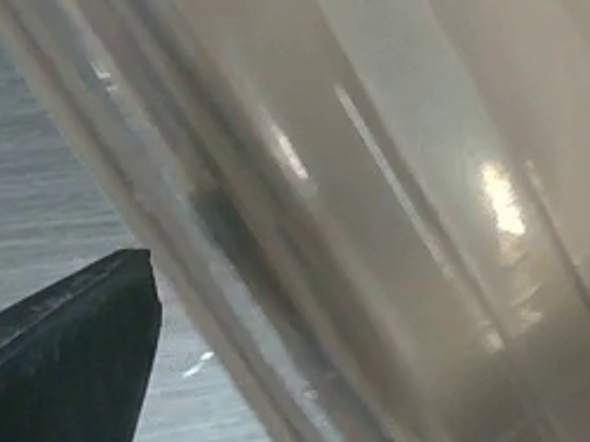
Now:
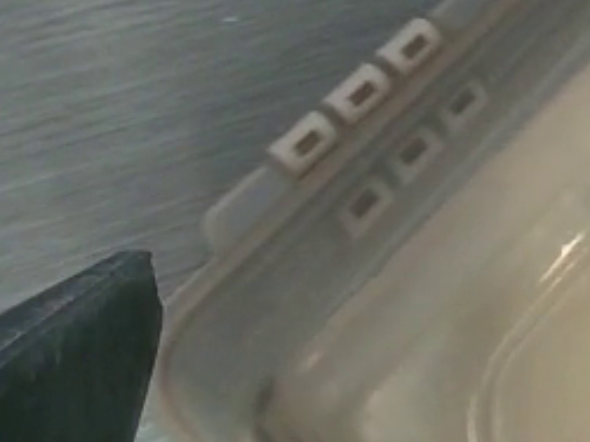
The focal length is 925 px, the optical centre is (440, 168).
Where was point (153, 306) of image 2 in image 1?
on the gripper
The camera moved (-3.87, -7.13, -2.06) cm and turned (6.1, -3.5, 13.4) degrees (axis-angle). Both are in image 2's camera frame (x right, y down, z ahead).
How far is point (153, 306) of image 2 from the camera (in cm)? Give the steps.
Match in image 1: it moves with the camera, so can't triangulate
Depth ≈ 14.5 cm
